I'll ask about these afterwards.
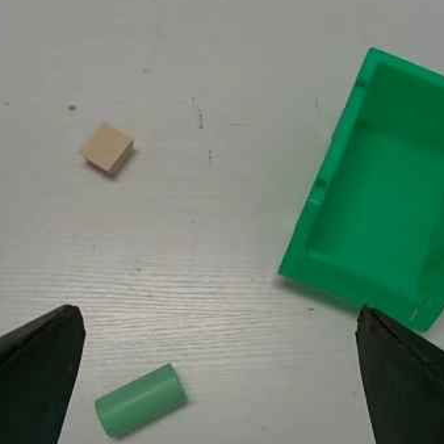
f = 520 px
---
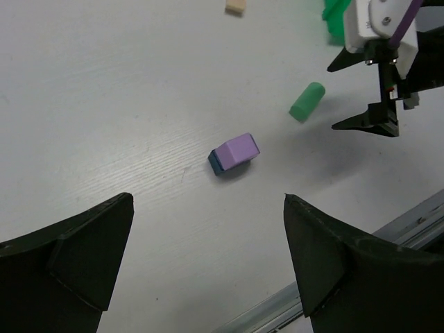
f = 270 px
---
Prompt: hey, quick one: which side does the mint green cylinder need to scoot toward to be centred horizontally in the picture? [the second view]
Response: left

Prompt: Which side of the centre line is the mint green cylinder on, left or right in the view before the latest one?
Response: left

